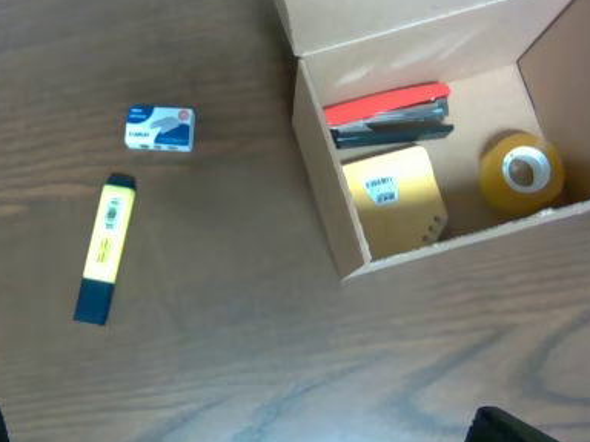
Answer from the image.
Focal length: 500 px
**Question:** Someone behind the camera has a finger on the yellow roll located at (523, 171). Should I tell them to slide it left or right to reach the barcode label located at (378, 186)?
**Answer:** left

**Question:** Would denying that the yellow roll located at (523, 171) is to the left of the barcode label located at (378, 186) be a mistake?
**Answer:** no

